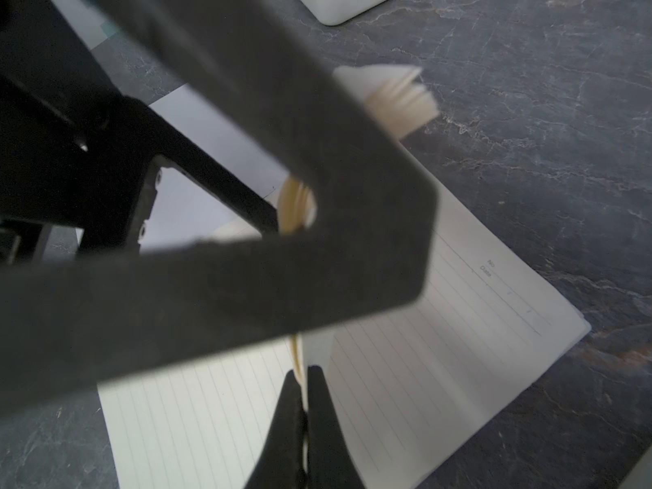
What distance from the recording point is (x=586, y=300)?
171 mm

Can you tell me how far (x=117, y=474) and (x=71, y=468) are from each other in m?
0.03

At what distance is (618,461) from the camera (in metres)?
0.14

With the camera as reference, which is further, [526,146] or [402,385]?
[526,146]

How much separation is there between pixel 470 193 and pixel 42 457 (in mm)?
326

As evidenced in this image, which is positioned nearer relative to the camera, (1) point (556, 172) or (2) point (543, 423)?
(2) point (543, 423)

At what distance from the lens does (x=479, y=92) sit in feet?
0.78

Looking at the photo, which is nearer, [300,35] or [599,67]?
[599,67]

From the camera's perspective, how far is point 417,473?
146 mm

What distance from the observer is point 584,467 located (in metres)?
0.14

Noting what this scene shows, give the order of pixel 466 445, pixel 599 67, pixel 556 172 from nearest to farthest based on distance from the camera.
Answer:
pixel 466 445 → pixel 556 172 → pixel 599 67

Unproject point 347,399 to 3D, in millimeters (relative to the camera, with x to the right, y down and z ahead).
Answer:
(11, 82, 160)

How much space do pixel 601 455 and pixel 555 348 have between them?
0.04 m

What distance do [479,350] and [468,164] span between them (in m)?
0.12

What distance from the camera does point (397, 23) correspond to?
0.28m

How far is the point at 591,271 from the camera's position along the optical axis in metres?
0.18

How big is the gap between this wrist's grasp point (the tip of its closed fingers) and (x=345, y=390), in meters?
0.07

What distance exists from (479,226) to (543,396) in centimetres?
9.4

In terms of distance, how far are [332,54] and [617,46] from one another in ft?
0.78

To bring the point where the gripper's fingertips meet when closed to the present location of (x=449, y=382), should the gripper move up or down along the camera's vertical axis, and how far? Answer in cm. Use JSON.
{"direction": "down", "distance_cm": 2.3}

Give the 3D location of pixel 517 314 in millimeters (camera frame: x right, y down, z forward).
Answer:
(110, 38, 170)

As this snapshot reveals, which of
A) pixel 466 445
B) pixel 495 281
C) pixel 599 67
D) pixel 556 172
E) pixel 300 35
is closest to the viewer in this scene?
pixel 466 445

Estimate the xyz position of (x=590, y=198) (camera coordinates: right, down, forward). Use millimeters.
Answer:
(172, -28, 194)

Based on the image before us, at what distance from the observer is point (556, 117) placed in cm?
22.1

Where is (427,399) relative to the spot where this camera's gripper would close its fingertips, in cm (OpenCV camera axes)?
(6.2, 3.1, 6.1)

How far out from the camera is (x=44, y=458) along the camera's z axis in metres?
0.16

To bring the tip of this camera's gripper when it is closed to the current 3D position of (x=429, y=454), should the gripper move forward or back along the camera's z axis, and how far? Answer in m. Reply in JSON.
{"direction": "forward", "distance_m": 0.052}
